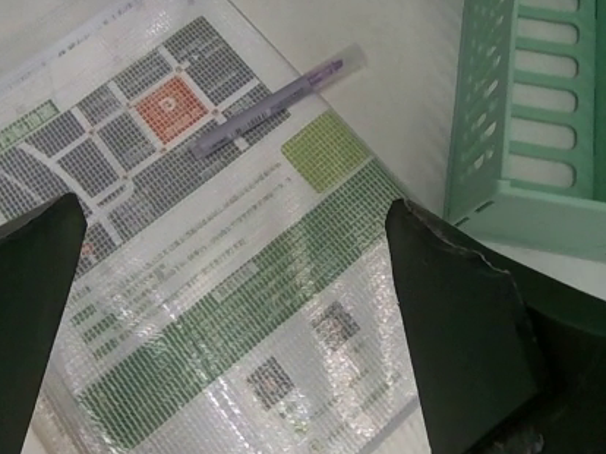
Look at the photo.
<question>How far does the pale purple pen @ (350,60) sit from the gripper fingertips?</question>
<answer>231 mm</answer>
